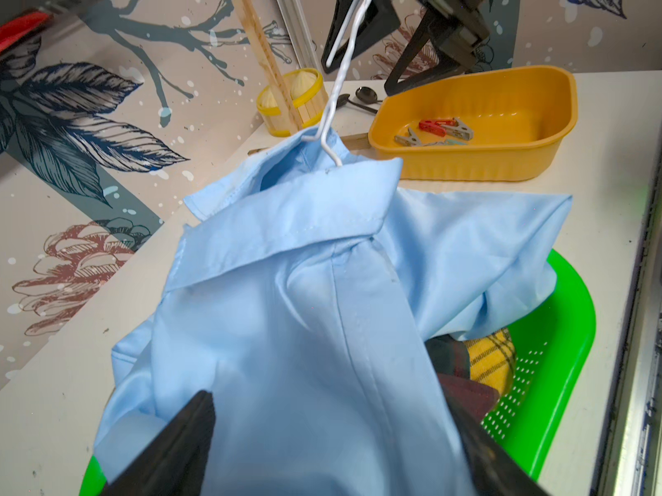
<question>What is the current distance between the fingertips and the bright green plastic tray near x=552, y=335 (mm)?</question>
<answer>179 millimetres</answer>
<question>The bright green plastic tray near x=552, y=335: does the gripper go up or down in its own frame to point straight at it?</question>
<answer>down</answer>
